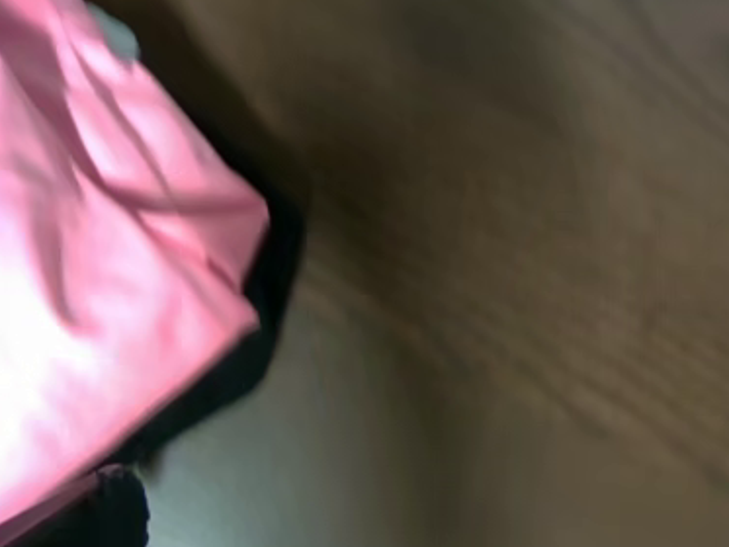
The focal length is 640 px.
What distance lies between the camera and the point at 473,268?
33.2 cm

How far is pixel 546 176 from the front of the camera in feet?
1.13

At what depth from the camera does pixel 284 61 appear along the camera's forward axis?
1.092ft

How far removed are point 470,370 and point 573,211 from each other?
0.349 ft

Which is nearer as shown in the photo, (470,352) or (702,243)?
(470,352)

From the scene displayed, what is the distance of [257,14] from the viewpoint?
33.4cm

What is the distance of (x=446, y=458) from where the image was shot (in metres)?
0.32

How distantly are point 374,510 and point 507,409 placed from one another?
8.4 centimetres

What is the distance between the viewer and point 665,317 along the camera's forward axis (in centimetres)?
34.5

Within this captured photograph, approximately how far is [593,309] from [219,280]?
8.42 inches

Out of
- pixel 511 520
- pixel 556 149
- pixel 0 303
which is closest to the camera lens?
pixel 0 303

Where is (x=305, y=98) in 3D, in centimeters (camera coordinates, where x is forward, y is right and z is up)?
(33.2, -2.9, 9.0)

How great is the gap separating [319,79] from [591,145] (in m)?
0.16

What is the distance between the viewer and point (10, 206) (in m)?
0.19

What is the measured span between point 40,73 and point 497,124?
220mm

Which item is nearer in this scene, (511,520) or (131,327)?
(131,327)

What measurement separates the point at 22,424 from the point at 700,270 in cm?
33.7

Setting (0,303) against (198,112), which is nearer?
(0,303)

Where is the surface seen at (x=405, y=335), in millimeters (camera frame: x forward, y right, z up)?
(323, 22, -31)

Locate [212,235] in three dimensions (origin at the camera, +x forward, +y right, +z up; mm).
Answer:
(217, -49, 13)

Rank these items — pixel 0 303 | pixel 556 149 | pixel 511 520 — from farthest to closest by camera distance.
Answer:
pixel 556 149, pixel 511 520, pixel 0 303

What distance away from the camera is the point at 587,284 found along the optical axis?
0.34 m

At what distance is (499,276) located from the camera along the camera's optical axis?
33.4 cm
